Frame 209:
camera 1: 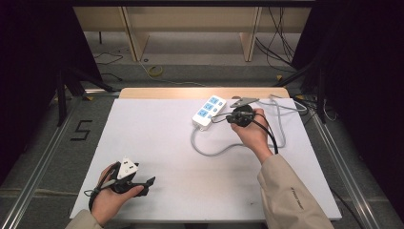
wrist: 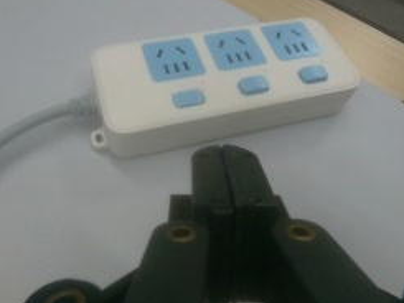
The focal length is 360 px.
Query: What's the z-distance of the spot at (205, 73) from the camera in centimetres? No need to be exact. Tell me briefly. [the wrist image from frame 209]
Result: Somewhere near 22 cm.
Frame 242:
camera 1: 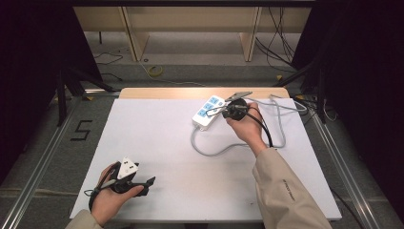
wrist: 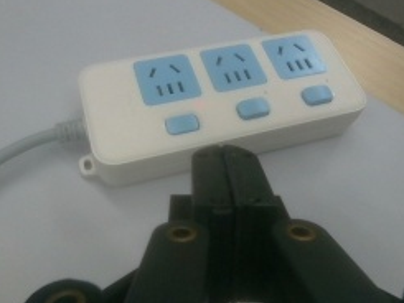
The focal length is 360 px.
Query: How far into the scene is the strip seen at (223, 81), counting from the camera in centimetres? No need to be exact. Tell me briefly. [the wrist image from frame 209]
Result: About 22 cm.
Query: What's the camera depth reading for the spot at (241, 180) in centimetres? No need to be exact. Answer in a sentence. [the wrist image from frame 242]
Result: It's about 9 cm away.
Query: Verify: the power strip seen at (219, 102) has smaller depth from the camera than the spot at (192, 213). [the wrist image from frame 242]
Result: no
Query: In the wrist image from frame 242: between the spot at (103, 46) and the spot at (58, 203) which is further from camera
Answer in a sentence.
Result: The spot at (103, 46), it's more distant.
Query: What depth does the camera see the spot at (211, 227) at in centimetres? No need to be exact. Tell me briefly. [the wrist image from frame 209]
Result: Approximately 8 cm.
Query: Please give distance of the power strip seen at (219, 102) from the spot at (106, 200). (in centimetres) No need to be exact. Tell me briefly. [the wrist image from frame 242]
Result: Approximately 9 cm.
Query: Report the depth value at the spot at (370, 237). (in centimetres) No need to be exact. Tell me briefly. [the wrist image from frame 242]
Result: Somewhere near 21 cm.
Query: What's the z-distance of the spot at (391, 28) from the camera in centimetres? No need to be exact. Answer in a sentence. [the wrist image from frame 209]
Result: Its depth is about 149 cm.
